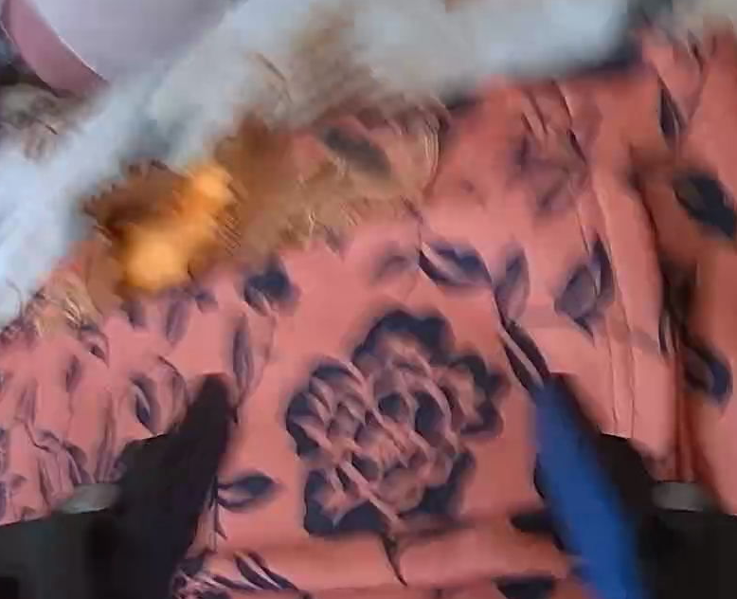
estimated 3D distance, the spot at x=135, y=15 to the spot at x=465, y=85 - 29.6 centimetres
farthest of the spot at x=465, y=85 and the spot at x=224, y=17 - the spot at x=224, y=17
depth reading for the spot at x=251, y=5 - 36.7 centimetres
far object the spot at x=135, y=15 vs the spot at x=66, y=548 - the spot at x=135, y=15
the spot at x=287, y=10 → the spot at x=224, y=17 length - 6.3 centimetres
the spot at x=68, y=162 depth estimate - 45.3 centimetres
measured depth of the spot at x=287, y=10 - 34.5 centimetres
